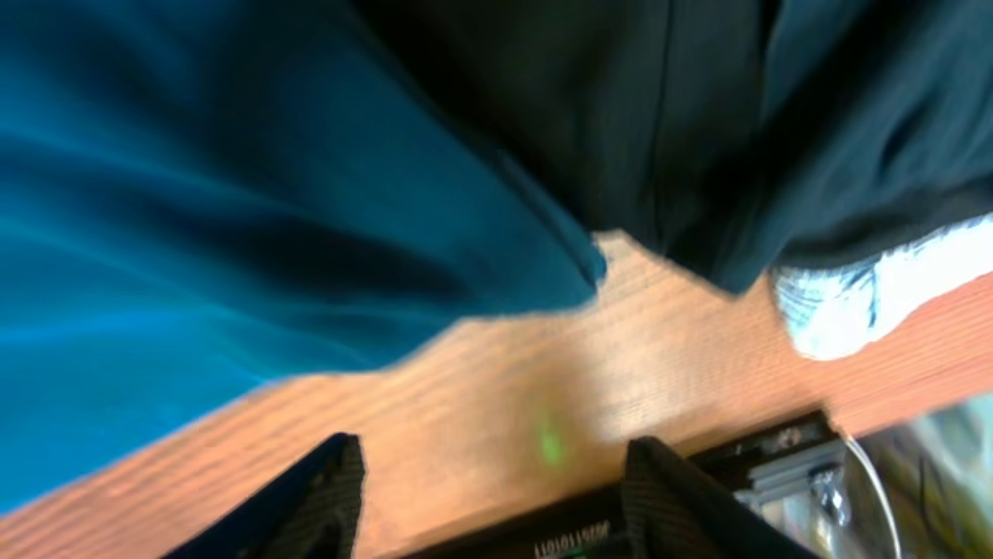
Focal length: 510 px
Suppose a fan blew on the navy garment at (259, 224) from the side that faces the centre of the picture. Which way would it get pushed, left or right? Answer: left
Would a person facing the camera need to reach to their right to get the cloth at (846, 305)? Answer: no
